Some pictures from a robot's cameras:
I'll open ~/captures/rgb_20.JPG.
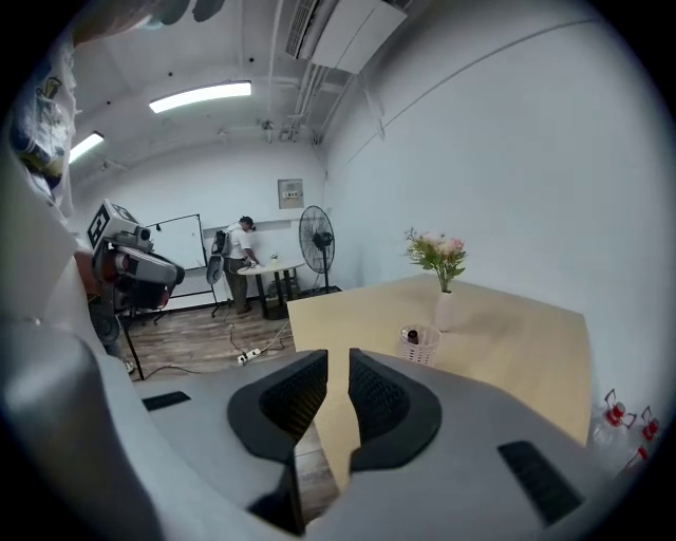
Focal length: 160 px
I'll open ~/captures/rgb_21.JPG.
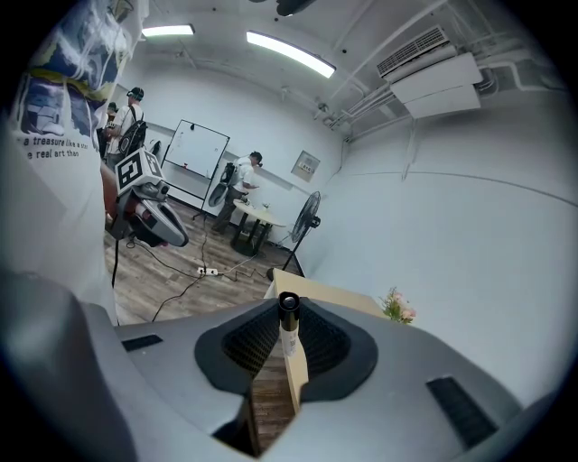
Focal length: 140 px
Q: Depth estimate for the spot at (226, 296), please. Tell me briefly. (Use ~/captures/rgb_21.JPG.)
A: Around 1.28 metres.
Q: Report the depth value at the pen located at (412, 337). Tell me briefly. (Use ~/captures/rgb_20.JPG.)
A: The camera is 0.27 metres from the pen located at (412, 337).
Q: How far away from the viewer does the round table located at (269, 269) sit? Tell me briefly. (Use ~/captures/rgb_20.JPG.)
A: 1.88 metres, roughly.
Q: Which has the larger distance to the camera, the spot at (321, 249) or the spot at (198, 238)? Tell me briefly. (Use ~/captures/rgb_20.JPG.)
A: the spot at (198, 238)
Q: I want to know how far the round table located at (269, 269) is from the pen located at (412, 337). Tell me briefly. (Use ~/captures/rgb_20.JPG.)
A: Just about 1.90 metres.
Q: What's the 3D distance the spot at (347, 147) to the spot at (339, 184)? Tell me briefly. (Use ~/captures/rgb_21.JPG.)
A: They're about 1.13 metres apart.
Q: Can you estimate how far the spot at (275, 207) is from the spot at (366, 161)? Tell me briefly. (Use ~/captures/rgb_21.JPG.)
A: I'd say 2.06 metres.
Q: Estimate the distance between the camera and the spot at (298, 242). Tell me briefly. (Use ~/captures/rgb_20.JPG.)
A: Roughly 3.03 metres.
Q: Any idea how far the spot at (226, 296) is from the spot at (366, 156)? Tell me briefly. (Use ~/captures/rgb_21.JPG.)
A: ~3.03 metres
